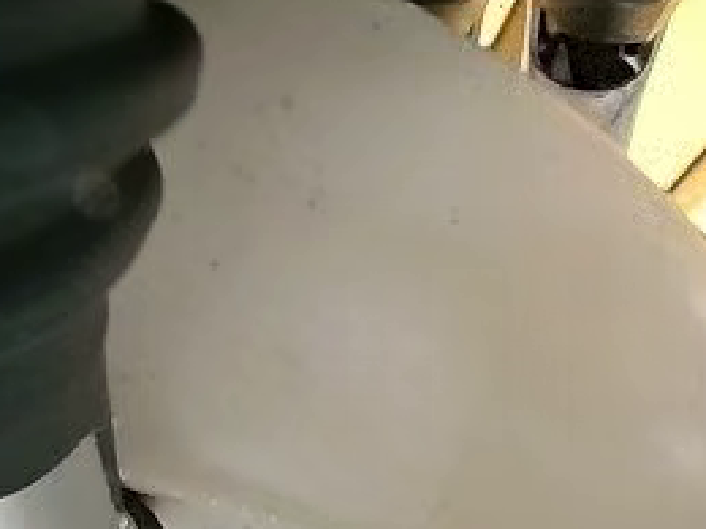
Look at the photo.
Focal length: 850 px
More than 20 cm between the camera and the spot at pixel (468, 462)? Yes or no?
no
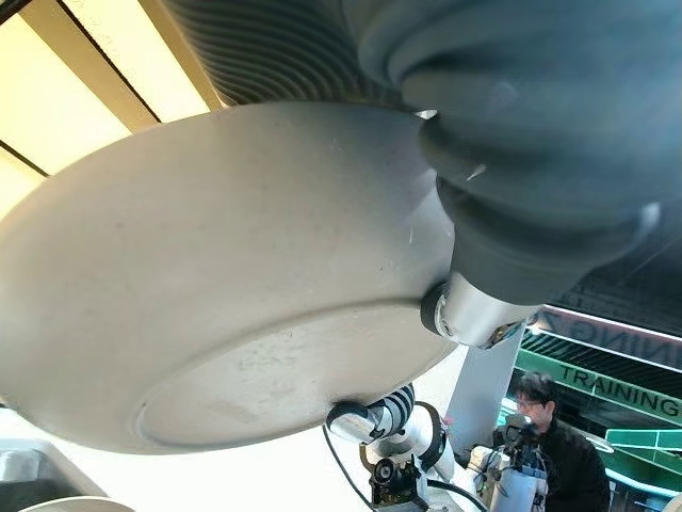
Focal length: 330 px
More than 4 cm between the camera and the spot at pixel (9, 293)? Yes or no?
yes
